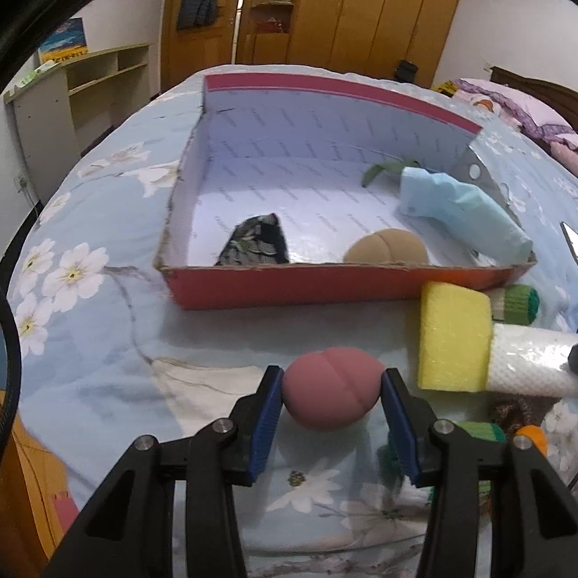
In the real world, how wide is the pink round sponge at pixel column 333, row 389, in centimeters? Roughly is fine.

~4 centimeters

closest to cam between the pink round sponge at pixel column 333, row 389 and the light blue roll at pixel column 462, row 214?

the pink round sponge

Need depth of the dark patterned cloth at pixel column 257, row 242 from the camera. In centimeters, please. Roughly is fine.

~15 centimeters

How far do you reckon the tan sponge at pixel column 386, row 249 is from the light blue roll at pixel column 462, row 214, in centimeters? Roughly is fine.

~9 centimeters

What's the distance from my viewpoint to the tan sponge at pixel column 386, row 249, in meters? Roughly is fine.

~0.16 meters

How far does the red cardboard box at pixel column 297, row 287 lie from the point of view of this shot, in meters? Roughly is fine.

~0.15 meters

